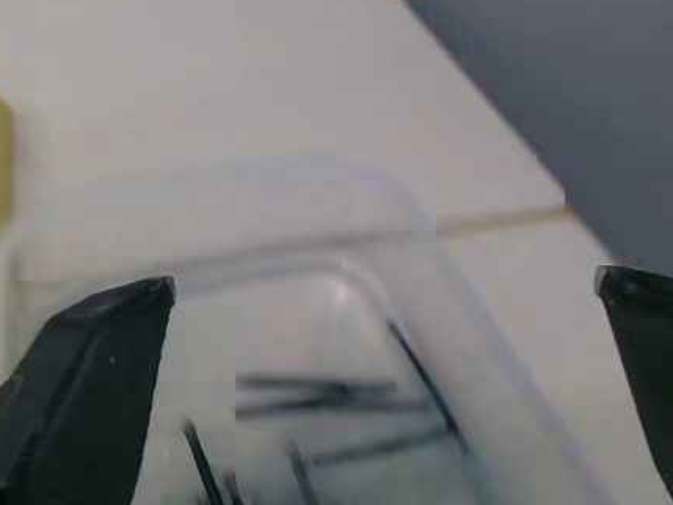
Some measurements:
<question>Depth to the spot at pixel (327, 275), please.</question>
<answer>24.5 centimeters</answer>
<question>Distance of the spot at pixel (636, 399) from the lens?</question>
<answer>9.3 centimeters</answer>
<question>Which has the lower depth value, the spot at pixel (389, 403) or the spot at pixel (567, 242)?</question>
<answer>The spot at pixel (389, 403)</answer>
